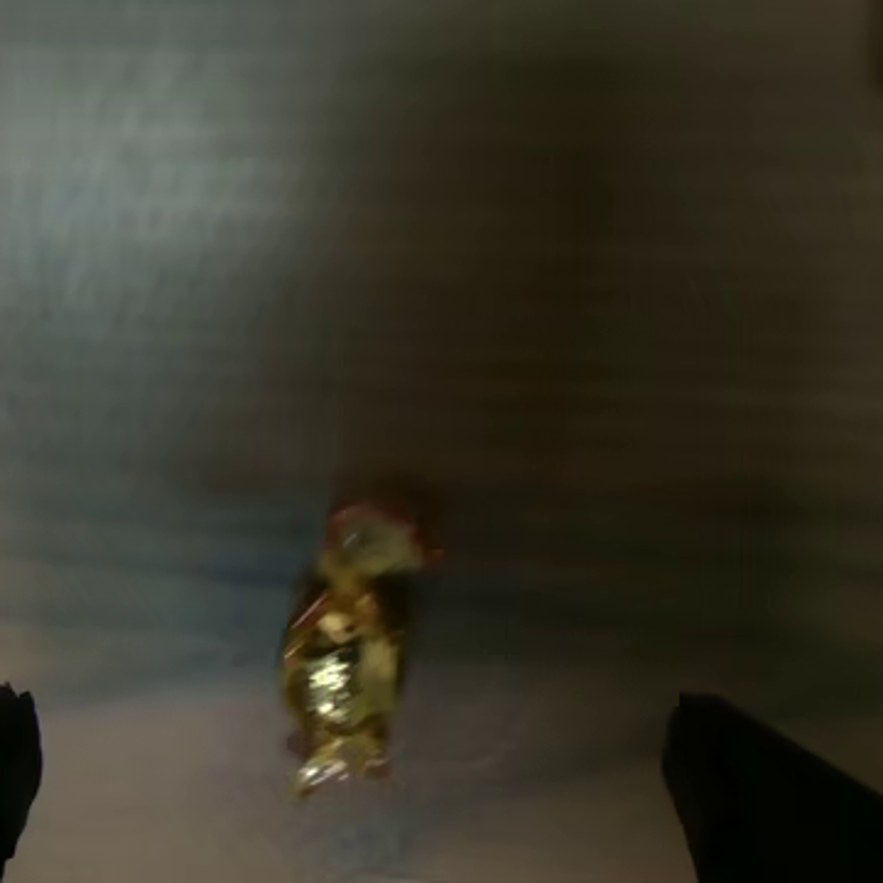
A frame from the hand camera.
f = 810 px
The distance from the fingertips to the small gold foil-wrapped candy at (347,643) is 2.7 cm.
